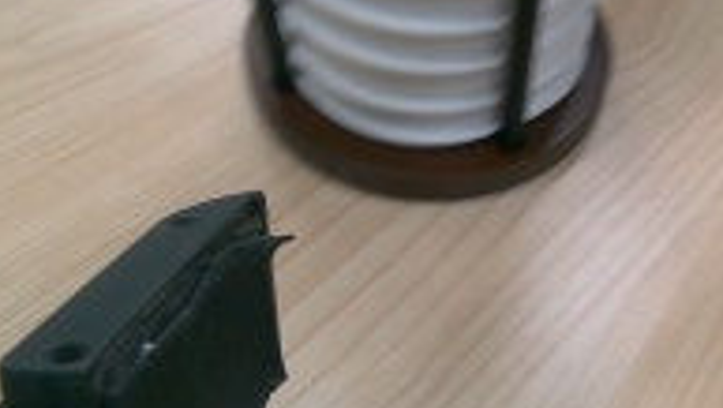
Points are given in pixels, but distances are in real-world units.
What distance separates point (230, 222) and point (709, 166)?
0.172 meters

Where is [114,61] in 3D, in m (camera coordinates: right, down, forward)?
(-0.071, -0.042, 0.255)

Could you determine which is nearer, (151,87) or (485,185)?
(485,185)

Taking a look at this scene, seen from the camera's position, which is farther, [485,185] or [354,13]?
[485,185]

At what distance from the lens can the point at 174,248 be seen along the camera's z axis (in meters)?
0.086

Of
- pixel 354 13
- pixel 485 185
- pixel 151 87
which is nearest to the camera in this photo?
pixel 354 13

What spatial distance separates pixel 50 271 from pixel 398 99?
9.4cm

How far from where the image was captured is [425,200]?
21.7 centimetres

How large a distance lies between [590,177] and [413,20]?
73 millimetres

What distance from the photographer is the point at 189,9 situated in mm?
268

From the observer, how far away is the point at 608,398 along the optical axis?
0.183m

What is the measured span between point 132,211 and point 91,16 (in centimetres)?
7.8

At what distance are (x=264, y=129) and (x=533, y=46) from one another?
8.6 centimetres

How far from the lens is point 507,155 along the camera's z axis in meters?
0.214

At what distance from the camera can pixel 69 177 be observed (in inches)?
9.03

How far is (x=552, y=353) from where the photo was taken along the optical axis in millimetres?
190

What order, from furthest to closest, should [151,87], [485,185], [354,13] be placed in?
[151,87]
[485,185]
[354,13]

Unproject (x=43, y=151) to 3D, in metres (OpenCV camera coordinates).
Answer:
(-0.083, -0.014, 0.236)

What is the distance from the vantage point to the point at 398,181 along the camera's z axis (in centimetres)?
21.4

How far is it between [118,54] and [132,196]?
2.14 inches

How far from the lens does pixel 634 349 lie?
0.189m

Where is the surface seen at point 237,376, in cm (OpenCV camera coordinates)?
(-1.3, 1.9, 9.2)
